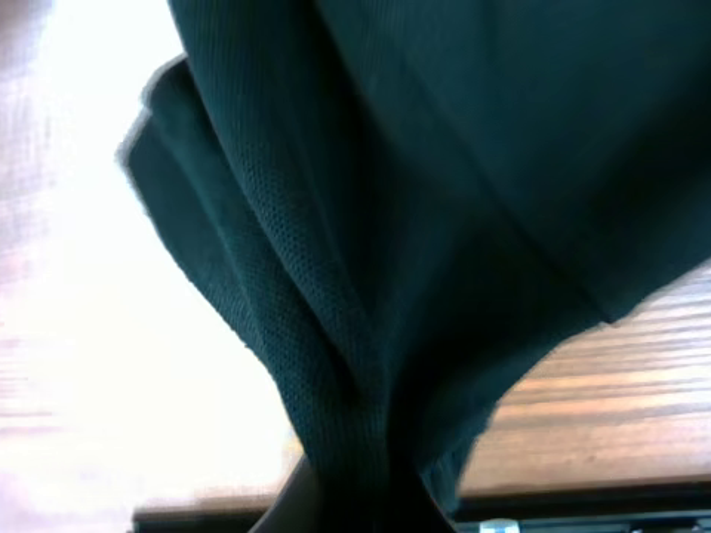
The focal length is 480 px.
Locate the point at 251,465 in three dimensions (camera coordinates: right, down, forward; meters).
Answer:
(-0.072, 0.136, 0.328)

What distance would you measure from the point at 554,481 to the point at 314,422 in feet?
0.99

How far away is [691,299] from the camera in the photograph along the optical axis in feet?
0.71

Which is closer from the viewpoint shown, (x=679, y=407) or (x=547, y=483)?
(x=679, y=407)

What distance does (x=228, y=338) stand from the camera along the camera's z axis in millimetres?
246

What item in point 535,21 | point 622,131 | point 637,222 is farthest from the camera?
point 637,222

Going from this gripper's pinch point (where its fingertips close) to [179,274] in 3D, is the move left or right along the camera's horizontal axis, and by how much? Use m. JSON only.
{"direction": "left", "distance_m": 0.080}

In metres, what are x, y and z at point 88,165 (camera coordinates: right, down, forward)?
(-0.103, -0.039, 0.186)

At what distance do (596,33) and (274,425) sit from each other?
25.7 cm

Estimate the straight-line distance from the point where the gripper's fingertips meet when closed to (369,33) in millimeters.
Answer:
116

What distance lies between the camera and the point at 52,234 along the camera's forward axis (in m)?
0.21

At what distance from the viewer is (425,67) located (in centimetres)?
15.2

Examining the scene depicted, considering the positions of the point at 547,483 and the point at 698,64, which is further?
the point at 547,483

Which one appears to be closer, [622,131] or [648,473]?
[622,131]

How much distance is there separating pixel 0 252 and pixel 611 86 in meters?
0.26

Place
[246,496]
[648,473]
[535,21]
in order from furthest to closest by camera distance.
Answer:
[246,496] > [648,473] > [535,21]

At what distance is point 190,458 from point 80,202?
0.661ft

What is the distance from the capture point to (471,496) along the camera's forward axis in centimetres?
34.2

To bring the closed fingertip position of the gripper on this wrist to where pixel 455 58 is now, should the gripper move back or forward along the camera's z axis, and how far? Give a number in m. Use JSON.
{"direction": "forward", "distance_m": 0.056}

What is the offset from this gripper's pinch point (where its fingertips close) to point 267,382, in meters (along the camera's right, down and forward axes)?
(-0.049, 0.031, 0.173)

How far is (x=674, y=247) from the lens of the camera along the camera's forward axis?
0.639ft

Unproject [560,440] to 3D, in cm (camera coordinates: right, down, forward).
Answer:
(12.6, 10.7, 29.3)

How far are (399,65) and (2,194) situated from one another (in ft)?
0.55

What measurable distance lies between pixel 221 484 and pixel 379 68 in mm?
313

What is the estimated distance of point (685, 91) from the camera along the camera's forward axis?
0.16 metres

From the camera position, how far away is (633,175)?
178mm

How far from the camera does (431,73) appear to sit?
0.15m
